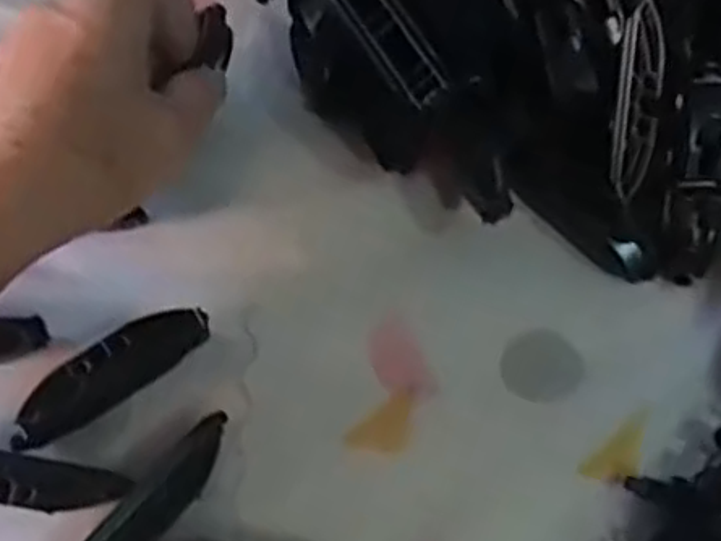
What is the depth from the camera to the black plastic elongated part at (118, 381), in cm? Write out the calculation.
Opposite edges: (11, 439), (208, 316)
Actual span parallel to the image plane ≈ 8.6 cm
Apparent span = √((208 - 11)² + (439 - 316)²) = 232 px
Focal length ≈ 950 px
Depth = focal length · actual span / apparent span = 950 · 8.6 / 232 = 35.2 cm
